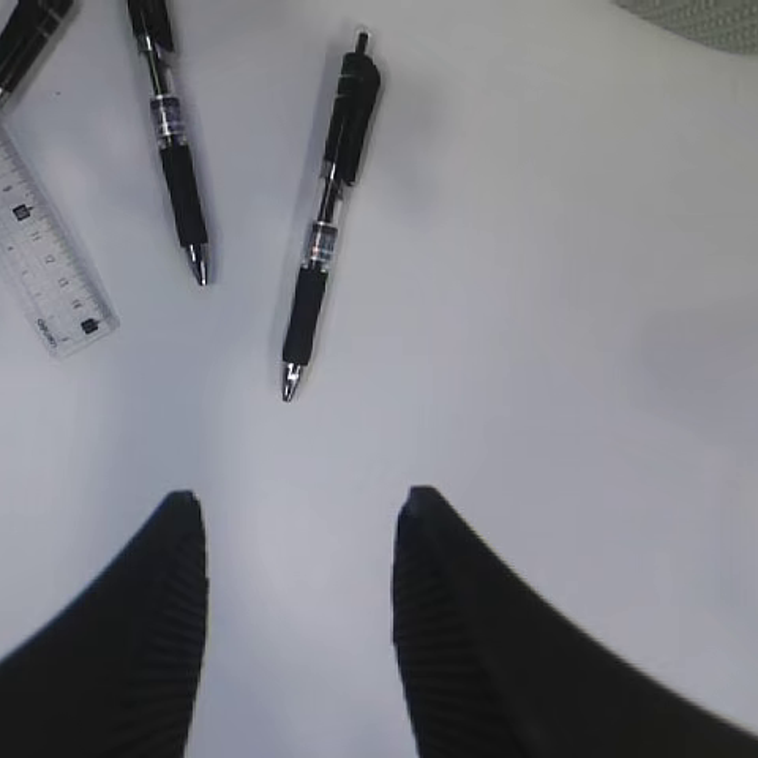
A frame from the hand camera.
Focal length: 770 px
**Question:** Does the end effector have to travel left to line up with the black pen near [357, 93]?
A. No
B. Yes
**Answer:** A

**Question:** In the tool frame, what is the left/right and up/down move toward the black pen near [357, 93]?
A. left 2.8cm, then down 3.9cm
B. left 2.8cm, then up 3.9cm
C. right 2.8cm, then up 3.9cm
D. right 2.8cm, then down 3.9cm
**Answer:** C

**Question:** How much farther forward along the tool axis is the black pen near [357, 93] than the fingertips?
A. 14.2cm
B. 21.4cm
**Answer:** B

